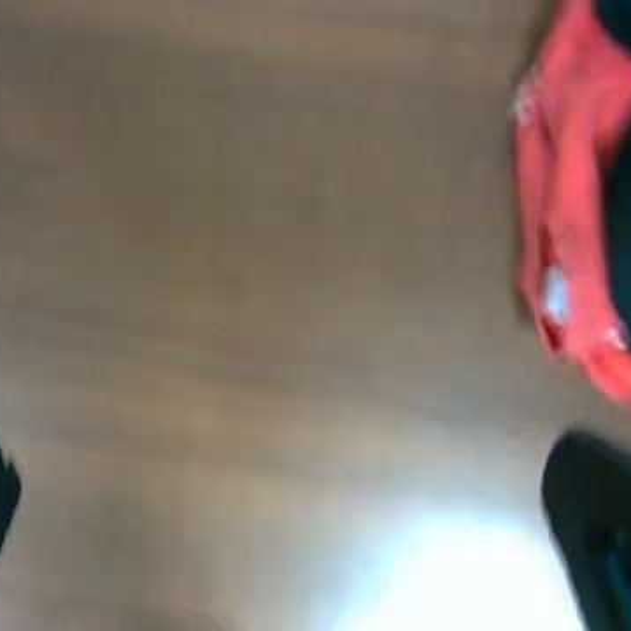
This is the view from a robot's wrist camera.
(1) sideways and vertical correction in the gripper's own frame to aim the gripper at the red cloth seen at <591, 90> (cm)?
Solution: right 22.7cm, up 4.9cm
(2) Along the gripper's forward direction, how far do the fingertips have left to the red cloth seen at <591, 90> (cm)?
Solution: 37.2cm
